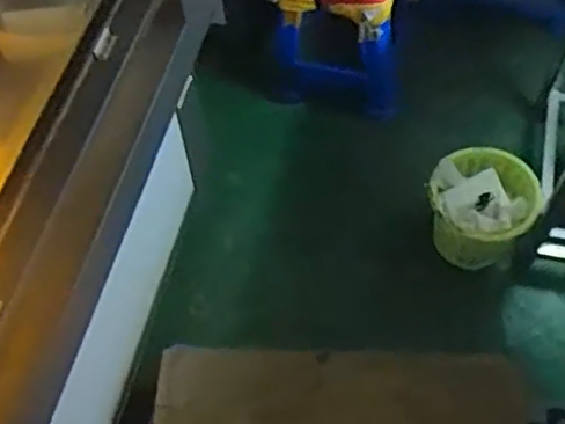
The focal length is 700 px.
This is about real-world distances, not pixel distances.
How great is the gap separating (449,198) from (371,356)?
40.3cm

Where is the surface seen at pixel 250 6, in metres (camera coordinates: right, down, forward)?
(-0.080, -0.516, 1.771)

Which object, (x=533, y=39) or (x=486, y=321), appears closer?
(x=486, y=321)

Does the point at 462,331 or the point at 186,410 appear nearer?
the point at 186,410

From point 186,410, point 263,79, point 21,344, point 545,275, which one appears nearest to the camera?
point 21,344

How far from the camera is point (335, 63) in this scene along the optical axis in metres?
1.80

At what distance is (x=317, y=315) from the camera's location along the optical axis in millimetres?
1766

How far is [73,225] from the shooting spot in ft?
3.41

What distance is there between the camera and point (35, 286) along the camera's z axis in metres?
1.02

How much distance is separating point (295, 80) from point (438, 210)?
0.57 m

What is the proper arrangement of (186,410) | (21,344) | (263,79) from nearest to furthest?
(21,344) < (186,410) < (263,79)

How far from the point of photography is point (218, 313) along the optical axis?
1.72 meters

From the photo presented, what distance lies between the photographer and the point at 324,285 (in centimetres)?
176.6

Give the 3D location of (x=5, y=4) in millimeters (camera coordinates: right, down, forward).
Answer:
(-433, -325, 1113)

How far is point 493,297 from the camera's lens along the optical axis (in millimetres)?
1715

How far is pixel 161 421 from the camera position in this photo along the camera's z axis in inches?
56.21

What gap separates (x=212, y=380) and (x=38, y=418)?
0.53 meters

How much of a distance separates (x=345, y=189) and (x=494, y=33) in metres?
0.65

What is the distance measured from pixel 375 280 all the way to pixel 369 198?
52.8 cm

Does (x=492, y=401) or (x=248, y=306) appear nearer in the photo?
(x=492, y=401)

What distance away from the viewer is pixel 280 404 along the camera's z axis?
143.1 centimetres

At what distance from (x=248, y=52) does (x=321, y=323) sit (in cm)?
73.4

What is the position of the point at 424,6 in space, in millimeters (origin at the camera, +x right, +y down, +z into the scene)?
(390, -564, 1925)
